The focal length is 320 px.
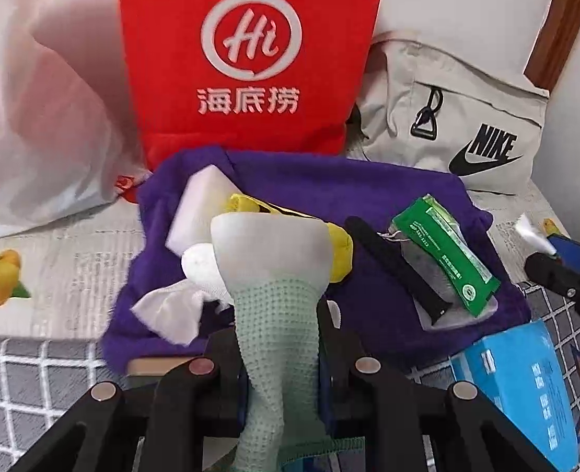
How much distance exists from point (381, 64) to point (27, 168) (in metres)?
0.380

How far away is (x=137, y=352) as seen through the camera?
0.164 m

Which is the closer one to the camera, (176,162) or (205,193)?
(205,193)

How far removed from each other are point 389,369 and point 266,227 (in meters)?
0.060

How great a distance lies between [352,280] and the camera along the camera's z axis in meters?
0.282

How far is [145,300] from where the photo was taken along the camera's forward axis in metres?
0.193

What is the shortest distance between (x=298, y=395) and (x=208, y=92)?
267 mm

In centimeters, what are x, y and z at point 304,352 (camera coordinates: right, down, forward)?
(0.4, 3.4, 8.9)

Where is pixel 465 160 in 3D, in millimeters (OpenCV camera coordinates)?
(220, -92, 351)

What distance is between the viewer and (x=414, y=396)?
0.066 metres

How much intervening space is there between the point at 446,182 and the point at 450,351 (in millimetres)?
209

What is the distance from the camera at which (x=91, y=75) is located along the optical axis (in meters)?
0.277

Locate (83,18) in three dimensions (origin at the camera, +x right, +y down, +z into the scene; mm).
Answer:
(-231, -243, 242)

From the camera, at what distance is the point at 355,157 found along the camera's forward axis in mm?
406

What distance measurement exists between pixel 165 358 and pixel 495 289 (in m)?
0.298

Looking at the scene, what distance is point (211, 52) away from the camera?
0.237 m

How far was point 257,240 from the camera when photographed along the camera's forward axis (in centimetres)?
10.4

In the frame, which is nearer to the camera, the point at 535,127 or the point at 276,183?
the point at 276,183

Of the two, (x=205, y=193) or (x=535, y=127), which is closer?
(x=205, y=193)

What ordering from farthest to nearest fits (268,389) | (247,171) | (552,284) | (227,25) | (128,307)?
1. (247,171)
2. (227,25)
3. (128,307)
4. (552,284)
5. (268,389)

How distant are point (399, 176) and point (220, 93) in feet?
0.700

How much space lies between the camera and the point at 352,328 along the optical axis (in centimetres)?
25.2

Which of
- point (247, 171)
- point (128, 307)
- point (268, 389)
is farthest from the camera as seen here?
point (247, 171)
